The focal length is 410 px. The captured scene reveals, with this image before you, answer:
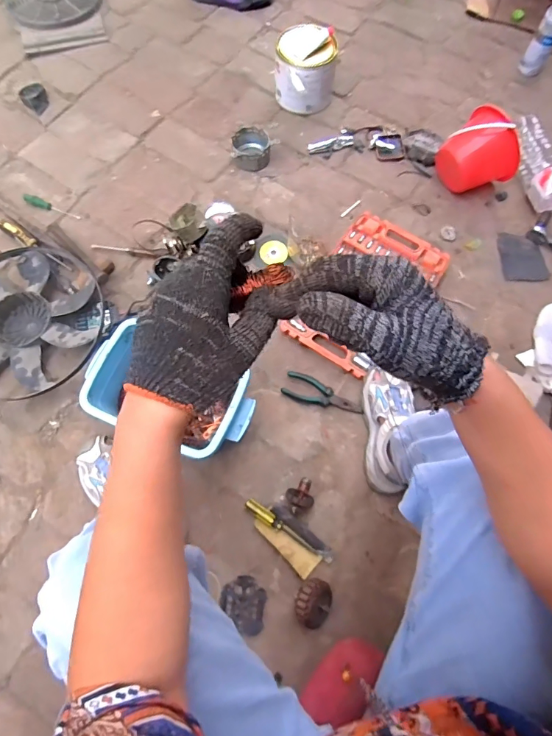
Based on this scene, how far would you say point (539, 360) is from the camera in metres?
0.898

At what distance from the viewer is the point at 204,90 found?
1.202m

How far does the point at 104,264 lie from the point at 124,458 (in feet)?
2.608

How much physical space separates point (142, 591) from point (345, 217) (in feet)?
3.130

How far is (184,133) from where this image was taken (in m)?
1.137

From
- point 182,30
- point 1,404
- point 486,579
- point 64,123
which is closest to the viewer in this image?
point 486,579

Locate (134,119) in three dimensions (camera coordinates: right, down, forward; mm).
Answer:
(-394, -692, 1154)

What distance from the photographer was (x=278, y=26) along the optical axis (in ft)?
4.217

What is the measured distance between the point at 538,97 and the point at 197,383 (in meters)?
1.477

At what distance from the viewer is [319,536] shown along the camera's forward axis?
81.0 centimetres

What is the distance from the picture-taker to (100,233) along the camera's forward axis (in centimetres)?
103.2

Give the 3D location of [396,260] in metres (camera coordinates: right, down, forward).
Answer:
(0.077, -0.069, 0.266)

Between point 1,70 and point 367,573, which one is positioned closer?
point 367,573

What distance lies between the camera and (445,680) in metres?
0.412

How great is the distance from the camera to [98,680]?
0.874 feet

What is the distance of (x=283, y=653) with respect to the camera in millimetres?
737

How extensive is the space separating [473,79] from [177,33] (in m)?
0.901

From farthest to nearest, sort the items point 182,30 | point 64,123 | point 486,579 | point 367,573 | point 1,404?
point 182,30
point 64,123
point 1,404
point 367,573
point 486,579

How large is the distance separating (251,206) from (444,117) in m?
0.630

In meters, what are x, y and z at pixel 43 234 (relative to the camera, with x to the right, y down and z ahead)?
(-0.570, -0.327, 1.014)

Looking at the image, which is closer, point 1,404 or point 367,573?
point 367,573

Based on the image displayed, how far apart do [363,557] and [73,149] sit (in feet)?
4.038
